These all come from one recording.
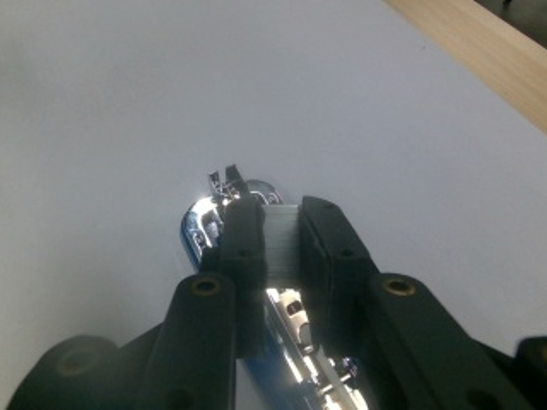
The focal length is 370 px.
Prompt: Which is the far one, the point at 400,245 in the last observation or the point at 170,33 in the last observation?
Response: Farther: the point at 170,33 in the last observation

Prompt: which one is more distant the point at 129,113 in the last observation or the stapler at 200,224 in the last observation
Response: The point at 129,113 in the last observation is more distant.

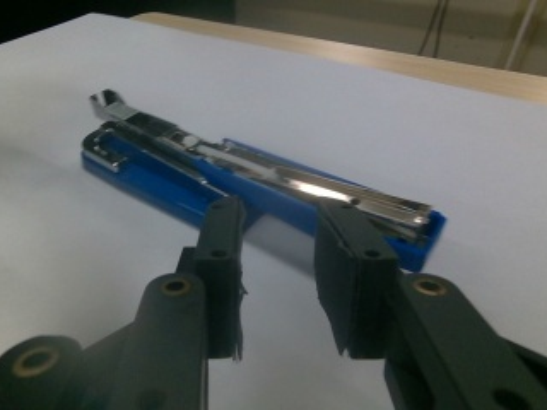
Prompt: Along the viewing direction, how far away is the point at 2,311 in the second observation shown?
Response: It's 6.2 inches away.

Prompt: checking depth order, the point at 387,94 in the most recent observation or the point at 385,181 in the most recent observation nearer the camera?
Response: The point at 385,181 in the most recent observation.

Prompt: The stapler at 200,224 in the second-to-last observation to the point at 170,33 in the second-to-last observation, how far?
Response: Somewhere around 7.4 inches.

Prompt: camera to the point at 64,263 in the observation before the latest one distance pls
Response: Roughly 7.5 inches.

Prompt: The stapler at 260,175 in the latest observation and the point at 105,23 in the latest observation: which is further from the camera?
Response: The point at 105,23 in the latest observation is further.

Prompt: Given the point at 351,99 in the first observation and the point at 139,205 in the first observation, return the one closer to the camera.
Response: The point at 139,205 in the first observation, by the look of it.

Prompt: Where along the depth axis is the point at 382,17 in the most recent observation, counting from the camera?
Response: The depth is 51.2 inches.

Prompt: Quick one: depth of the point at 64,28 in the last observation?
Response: I'd say 18.9 inches.

